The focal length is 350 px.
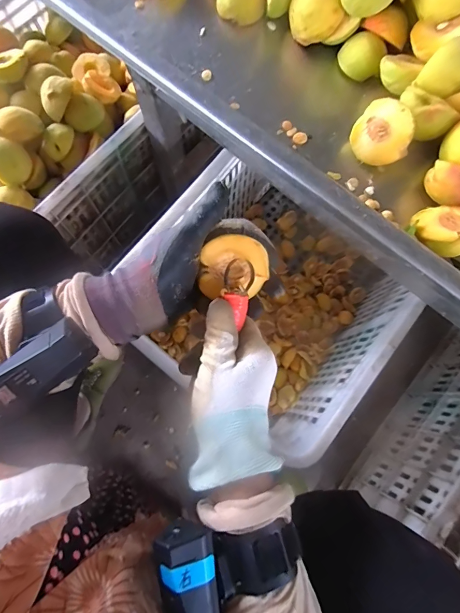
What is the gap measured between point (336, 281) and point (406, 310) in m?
0.274

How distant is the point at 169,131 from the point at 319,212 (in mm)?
282

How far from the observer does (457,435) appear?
52.7cm

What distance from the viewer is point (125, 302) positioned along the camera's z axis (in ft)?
0.865

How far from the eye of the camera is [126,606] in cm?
20.1

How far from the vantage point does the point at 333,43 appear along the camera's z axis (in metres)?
0.419

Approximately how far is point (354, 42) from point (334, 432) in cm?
46.0

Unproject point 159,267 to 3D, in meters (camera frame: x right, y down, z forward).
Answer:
(-0.051, -0.029, 0.258)

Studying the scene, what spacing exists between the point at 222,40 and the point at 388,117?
0.230 meters

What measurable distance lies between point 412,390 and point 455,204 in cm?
48.9

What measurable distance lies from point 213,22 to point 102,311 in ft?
1.321

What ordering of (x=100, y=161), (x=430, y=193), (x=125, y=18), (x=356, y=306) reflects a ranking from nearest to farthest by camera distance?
(x=430, y=193)
(x=125, y=18)
(x=100, y=161)
(x=356, y=306)

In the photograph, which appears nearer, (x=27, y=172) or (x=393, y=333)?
(x=393, y=333)

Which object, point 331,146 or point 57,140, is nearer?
point 331,146

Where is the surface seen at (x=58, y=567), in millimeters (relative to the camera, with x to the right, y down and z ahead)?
(-94, 144, 195)

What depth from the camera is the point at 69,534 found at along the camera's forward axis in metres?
0.214

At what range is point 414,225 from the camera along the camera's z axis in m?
0.348

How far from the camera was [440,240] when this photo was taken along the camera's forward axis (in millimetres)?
333

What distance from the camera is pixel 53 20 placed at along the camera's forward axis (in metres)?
0.654

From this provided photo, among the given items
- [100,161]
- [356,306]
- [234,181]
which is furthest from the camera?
[356,306]

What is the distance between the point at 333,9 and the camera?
39.0 centimetres

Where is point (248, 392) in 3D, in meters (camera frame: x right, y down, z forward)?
(0.014, 0.062, 0.254)

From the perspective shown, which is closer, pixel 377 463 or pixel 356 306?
pixel 377 463
